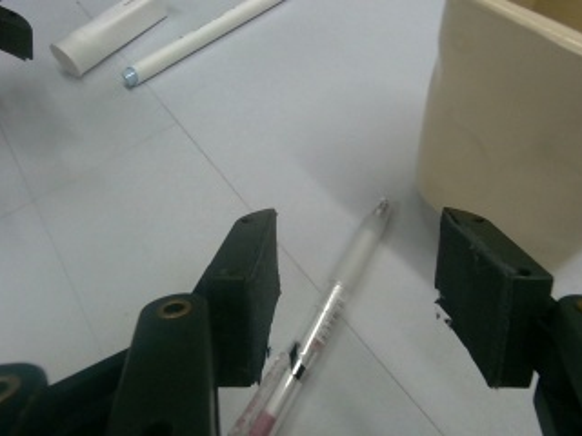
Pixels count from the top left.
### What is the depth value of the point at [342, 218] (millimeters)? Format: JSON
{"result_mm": 199}

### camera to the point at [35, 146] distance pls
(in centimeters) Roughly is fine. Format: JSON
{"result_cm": 26}

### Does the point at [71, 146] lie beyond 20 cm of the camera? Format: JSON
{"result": true}

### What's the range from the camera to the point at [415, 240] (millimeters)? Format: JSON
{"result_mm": 187}

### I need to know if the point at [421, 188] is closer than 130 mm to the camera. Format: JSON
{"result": false}

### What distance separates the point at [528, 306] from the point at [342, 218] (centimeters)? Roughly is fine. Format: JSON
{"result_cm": 13}

